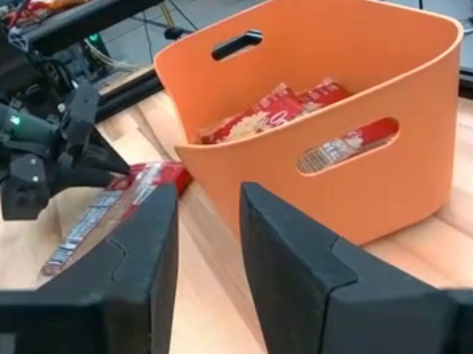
Prompt: Operator check: the basket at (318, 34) left or right of TCP?
Response: Right, no doubt.

Prompt: How far ahead, along the approach direction, is the basket from the gripper fingers?
Response: Approx. 12.8 in.

